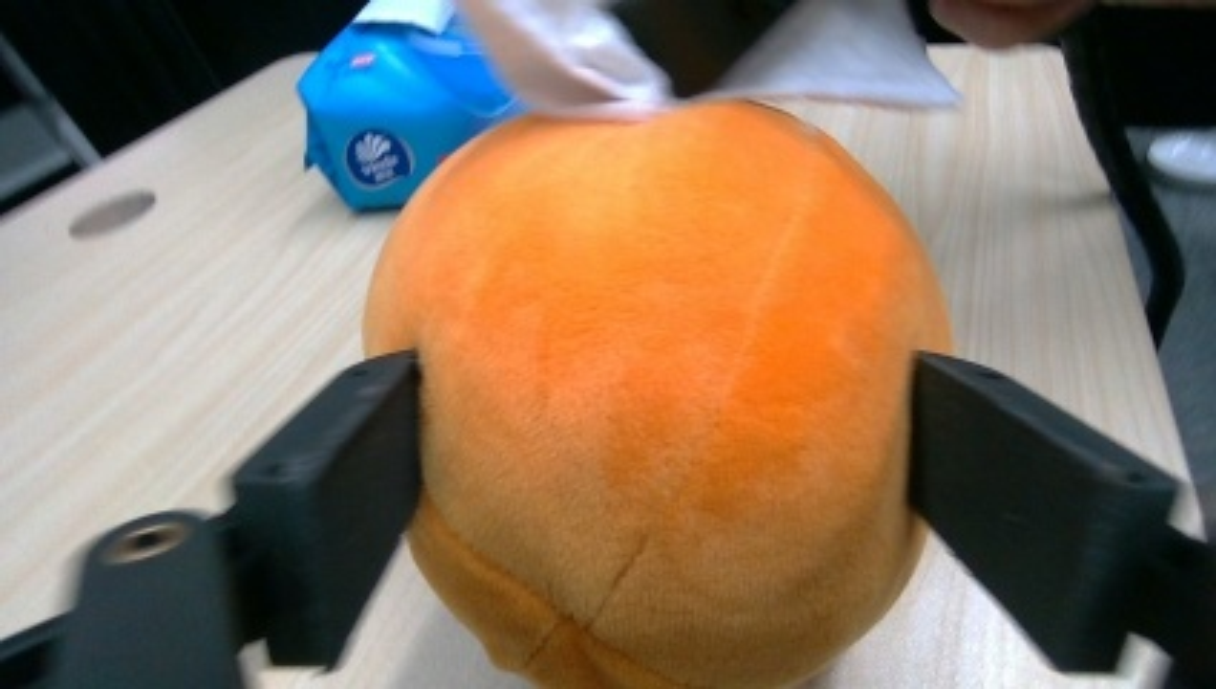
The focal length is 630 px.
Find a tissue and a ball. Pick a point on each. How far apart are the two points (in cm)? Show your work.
Tissue: at (575, 50), depth: about 9.8 cm
Ball: at (646, 388), depth: about 7.4 cm
Gap across the image: about 5.2 cm
Depth gap = 9.8 - 7.4 = 2.4 cm
Straight-line distance = sqrt(gap across the image^2 + depth gap^2) = sqrt(5.2^2 + 2.4^2) = 5.7 cm
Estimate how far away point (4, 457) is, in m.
0.238
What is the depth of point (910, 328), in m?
0.095
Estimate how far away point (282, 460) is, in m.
0.063
